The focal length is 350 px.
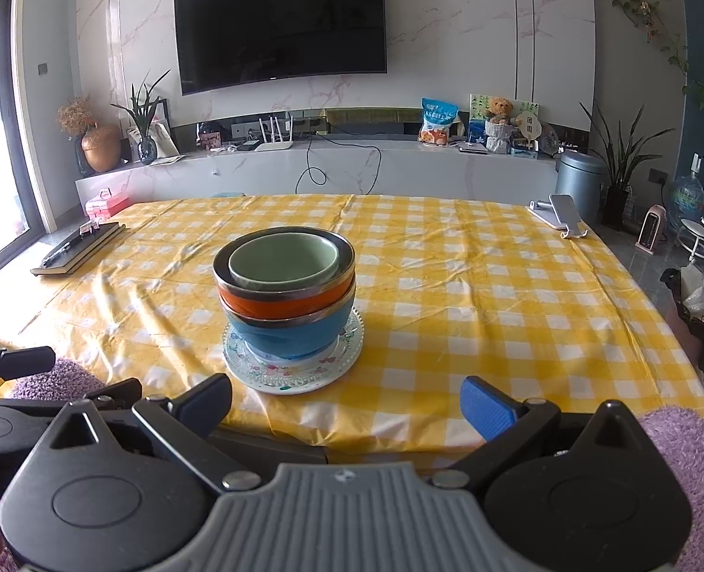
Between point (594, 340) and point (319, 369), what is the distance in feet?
1.03

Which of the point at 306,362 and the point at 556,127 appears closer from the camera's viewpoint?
the point at 306,362

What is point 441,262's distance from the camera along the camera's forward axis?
502 mm

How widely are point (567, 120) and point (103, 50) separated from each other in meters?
3.00

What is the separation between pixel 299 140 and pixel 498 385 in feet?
5.85

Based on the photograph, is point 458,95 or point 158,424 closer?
point 158,424

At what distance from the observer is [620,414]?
0.07m

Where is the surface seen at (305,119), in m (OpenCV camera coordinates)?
(-0.255, -0.921, 1.809)

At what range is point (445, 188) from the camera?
1.66m

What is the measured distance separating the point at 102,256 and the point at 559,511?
758 millimetres

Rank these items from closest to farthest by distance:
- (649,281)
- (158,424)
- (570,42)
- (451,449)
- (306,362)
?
(158,424) < (451,449) < (306,362) < (649,281) < (570,42)

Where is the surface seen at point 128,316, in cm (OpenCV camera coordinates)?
(-30.1, 4.0, 41.3)

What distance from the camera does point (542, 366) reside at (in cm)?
32.1

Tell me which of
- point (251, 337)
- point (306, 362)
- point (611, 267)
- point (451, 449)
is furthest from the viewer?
point (611, 267)

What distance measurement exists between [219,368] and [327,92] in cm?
177.4

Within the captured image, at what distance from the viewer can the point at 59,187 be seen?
191.6 centimetres

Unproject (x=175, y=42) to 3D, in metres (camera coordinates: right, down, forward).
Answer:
(-1.052, -1.473, 1.568)

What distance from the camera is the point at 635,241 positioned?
4.743ft

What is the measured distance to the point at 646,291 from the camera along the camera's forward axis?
3.530 ft

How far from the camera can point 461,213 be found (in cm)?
65.8

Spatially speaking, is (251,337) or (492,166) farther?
(492,166)

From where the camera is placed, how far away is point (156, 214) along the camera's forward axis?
2.433 feet

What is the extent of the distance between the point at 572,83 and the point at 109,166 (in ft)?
9.51
